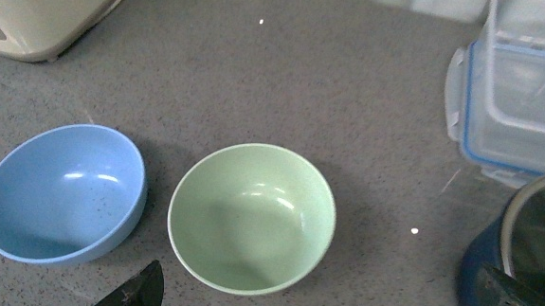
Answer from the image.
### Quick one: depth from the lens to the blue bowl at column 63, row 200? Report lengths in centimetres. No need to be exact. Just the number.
35

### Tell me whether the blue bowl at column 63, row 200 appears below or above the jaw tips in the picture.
above

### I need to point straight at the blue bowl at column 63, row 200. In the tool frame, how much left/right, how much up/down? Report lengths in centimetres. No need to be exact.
left by 21 / down by 12

